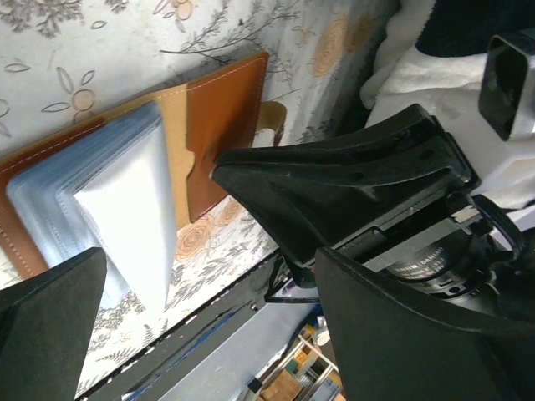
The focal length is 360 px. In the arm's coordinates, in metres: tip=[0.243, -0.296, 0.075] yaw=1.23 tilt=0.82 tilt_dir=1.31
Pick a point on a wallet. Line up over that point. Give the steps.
Wallet: at (216, 113)
Where the gripper would land: (151, 202)
Offset right in the image ≈ 0.062 m
Offset up in the image ≈ 0.013 m
Image right, in the arm's axes = (cos(yaw), sin(yaw)) = (cos(1.23), sin(1.23)) = (0.334, 0.942)
Image up, in the arm's axes = (-sin(yaw), cos(yaw)) = (-0.942, 0.334)
Move = offset right × image right + offset up × image up = 0.062 × (0.334, 0.942) + 0.013 × (-0.942, 0.334) = (0.008, 0.063) m
Goal = tip + move = (0.243, -0.296) + (0.008, 0.063) = (0.251, -0.233) m
Distance to move = √(0.008² + 0.063²) = 0.064 m
Lined up to begin with (within 0.02 m)? 0.064 ≥ 0.02, so no
